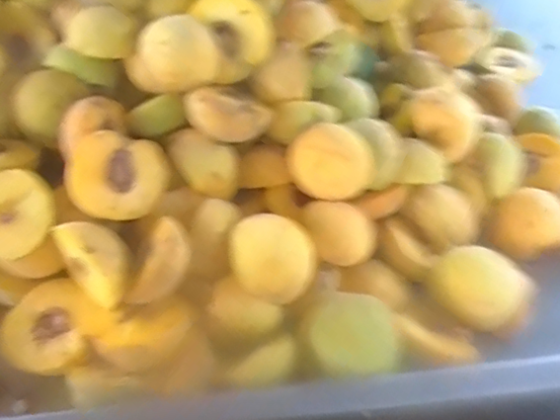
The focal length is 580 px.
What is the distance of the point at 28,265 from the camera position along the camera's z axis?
45.0cm

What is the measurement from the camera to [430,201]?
0.517 meters

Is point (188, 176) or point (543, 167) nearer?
point (188, 176)

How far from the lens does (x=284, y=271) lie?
1.394 feet

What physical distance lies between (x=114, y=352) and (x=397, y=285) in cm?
23.9

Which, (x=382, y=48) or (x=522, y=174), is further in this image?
(x=382, y=48)

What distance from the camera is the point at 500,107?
66.5 centimetres

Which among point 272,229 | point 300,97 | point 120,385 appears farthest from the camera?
point 300,97

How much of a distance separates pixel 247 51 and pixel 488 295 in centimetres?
27.9

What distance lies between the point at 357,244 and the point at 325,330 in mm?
84

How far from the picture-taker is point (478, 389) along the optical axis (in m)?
0.430

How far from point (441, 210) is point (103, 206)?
0.954 ft

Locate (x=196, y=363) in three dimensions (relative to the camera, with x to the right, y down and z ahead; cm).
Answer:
(-6.1, 11.0, 41.4)

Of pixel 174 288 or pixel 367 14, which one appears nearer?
pixel 174 288

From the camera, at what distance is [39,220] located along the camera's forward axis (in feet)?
1.421

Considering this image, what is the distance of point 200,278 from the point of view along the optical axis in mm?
429

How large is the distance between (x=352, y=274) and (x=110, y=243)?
199 mm

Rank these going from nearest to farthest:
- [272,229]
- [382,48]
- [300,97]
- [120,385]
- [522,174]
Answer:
[120,385], [272,229], [300,97], [522,174], [382,48]

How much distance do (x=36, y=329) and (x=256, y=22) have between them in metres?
0.300

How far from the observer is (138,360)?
1.353 feet

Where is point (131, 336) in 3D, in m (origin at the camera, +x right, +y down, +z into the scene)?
(-0.108, 0.092, 0.418)

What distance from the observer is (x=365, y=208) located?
0.510 m

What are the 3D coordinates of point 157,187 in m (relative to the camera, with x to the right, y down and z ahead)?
(-0.098, -0.018, 0.456)
